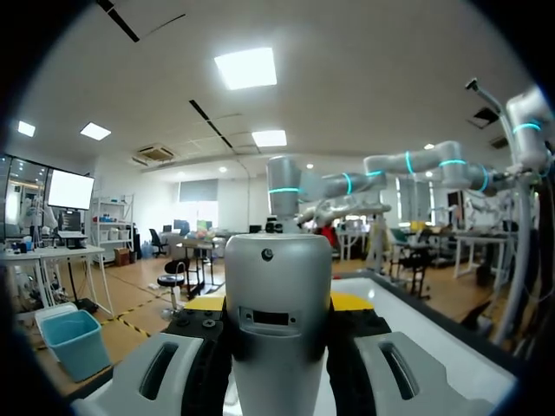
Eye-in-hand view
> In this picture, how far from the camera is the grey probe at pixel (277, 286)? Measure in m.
0.069 m
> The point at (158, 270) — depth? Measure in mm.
3033 mm
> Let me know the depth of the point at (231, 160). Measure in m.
4.153 m
